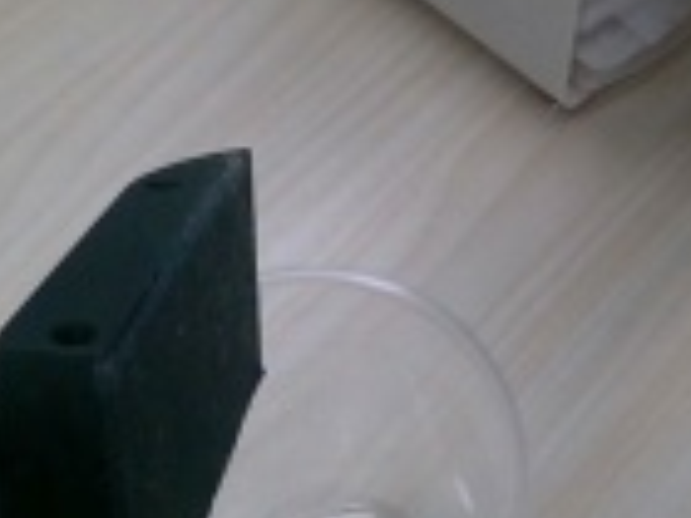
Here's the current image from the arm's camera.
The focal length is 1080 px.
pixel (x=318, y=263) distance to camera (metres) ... 0.294
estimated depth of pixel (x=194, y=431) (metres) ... 0.089
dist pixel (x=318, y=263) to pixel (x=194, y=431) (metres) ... 0.205
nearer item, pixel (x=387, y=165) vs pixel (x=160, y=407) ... pixel (x=160, y=407)
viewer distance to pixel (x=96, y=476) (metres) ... 0.075
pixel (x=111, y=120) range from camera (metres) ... 0.325
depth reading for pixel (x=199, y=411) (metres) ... 0.090
